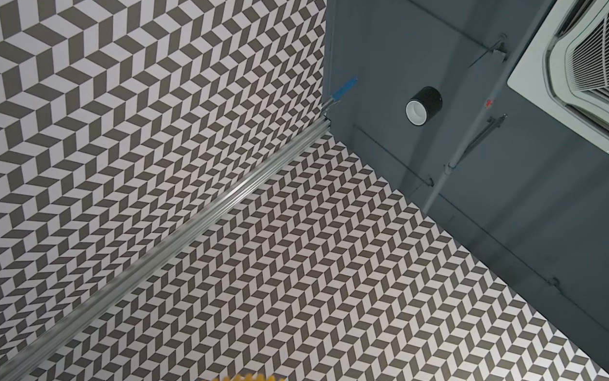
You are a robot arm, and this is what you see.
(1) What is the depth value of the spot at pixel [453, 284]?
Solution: Approximately 69.2 cm.
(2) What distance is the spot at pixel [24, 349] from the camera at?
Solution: Approximately 59.2 cm.
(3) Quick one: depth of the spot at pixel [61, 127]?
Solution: Approximately 44.8 cm.
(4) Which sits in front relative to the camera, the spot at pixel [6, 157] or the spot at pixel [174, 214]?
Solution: The spot at pixel [6, 157].
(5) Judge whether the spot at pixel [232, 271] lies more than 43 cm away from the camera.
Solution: Yep.
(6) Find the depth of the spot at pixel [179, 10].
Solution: Approximately 49.0 cm.
